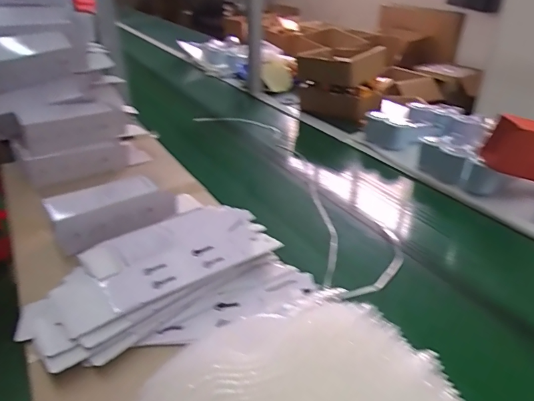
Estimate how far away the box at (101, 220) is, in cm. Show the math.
Opposite edges: (56, 238), (175, 194)
Physical size: about 20.7 cm
Apparent size = sqrt((175 - 56)^2 + (238 - 194)^2) = 127 px
Focal length: about 410 px
Distance = focal length * physical size / apparent size = 410 * 20.7 / 127 = 66.8 cm
